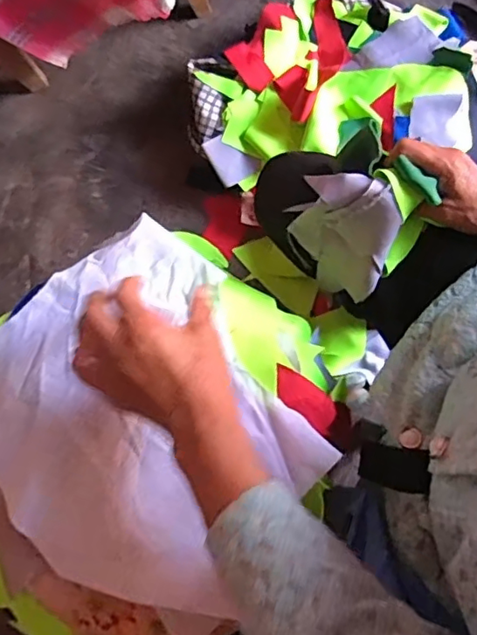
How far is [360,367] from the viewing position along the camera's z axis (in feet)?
2.919

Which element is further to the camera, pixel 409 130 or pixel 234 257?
pixel 234 257

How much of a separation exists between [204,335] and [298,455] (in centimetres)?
13.1

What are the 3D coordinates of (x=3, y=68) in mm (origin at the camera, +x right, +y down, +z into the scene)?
(-421, -464, 1042)

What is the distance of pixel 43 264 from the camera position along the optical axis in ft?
3.388

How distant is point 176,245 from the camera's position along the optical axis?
0.544 metres

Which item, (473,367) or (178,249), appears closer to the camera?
(473,367)

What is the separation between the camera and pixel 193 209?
1014mm

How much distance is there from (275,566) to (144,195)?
31.10 inches

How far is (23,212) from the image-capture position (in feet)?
3.453

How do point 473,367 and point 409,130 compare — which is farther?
point 409,130

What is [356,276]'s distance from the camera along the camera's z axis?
506 mm

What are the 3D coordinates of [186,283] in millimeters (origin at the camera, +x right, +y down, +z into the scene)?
(-42, -36, 517)

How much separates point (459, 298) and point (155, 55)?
822 millimetres

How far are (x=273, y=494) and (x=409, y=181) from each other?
0.261m

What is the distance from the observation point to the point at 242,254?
3.157ft

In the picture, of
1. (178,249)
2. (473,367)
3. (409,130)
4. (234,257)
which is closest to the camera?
(473,367)

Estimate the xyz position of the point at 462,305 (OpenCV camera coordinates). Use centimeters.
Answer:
(18.5, -1.2, 44.7)

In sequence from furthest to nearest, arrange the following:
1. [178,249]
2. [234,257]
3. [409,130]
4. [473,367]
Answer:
[234,257], [409,130], [178,249], [473,367]

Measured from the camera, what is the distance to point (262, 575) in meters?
0.363

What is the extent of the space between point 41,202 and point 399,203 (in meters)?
0.775

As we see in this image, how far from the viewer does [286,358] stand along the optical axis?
504 mm

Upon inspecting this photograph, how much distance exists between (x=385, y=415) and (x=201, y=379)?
0.537ft
